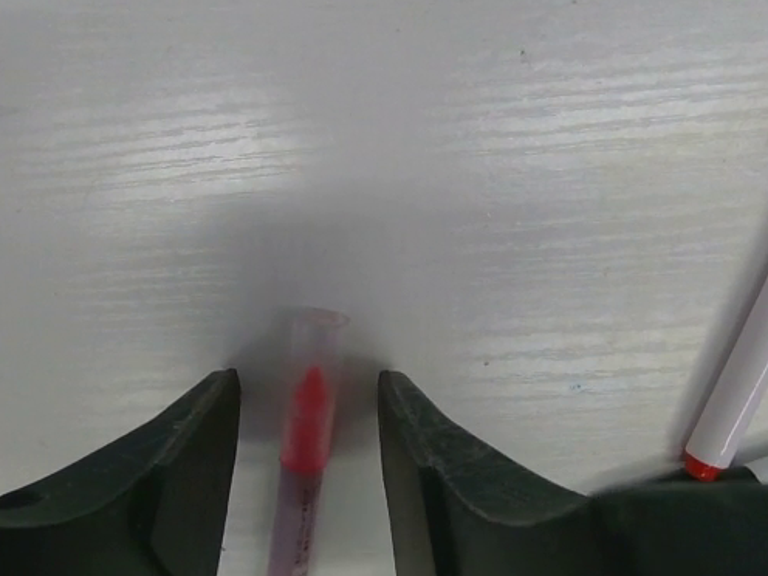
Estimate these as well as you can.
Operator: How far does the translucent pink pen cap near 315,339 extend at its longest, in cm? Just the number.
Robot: 4.2
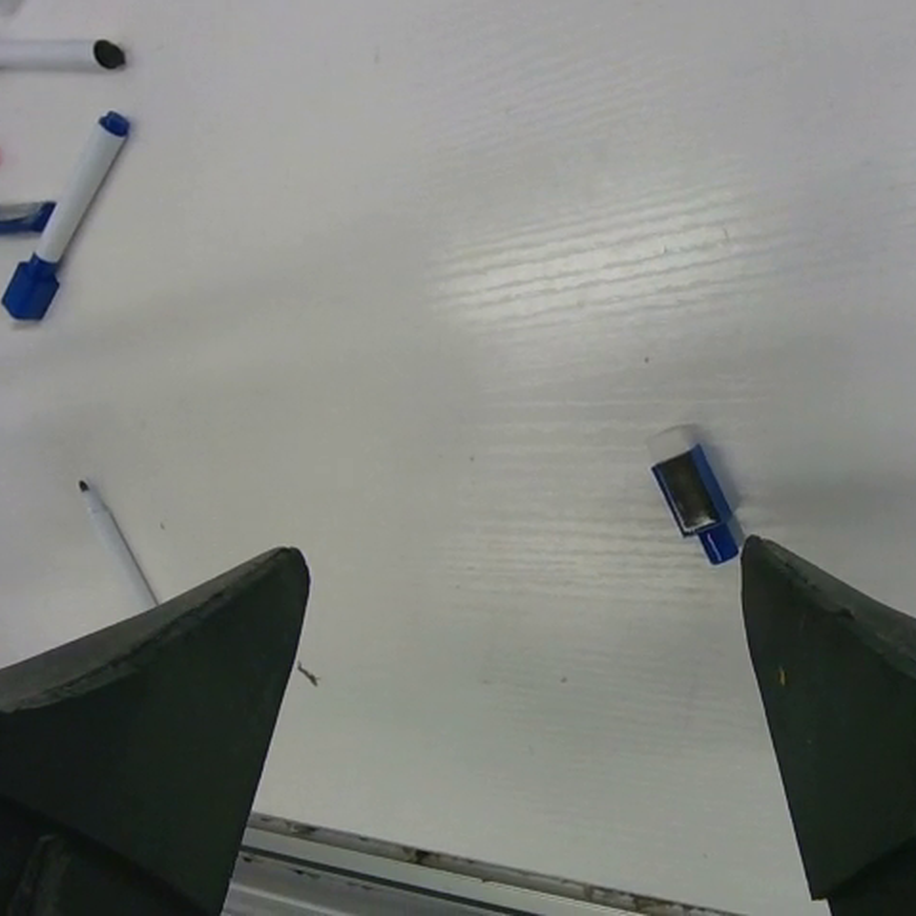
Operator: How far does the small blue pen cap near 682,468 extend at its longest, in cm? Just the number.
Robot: 4.1
